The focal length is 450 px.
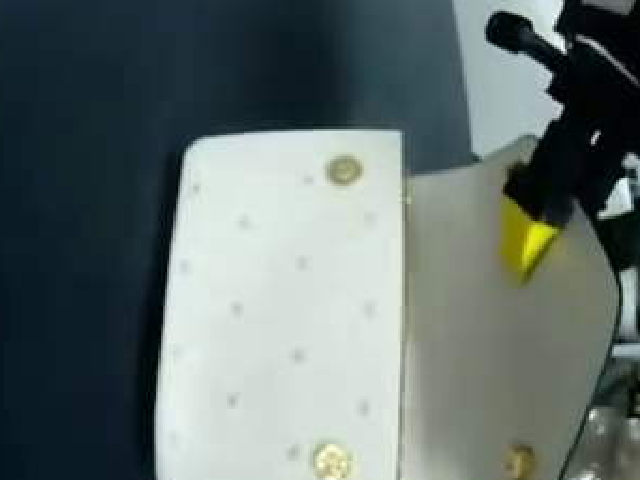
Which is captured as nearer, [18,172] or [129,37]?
[18,172]

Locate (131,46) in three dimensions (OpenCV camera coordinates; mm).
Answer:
(-131, -141, 281)

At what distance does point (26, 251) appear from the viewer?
0.214 m

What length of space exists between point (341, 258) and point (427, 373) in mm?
84

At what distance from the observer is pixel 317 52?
403 millimetres

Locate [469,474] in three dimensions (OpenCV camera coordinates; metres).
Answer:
(0.078, 0.118, 0.202)

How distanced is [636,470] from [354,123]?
3.968m

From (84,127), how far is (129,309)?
117 mm

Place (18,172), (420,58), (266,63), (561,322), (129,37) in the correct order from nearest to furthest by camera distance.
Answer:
(561,322) < (18,172) < (129,37) < (266,63) < (420,58)

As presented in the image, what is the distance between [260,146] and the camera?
25.3 centimetres

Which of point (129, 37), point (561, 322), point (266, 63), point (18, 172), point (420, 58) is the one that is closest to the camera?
point (561, 322)

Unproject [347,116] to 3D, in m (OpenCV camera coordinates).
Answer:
(0.025, -0.114, 0.408)

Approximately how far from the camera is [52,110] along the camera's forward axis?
23.7 centimetres

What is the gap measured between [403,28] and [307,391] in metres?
0.470

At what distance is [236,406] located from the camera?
0.207 metres

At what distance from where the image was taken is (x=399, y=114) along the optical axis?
463 millimetres

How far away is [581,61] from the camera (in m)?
0.146

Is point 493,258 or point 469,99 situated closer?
point 493,258

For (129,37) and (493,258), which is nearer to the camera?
(493,258)

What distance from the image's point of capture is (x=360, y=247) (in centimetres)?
22.3

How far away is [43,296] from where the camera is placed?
21.5 cm

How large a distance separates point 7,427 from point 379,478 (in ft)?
0.641

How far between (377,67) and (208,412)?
385mm
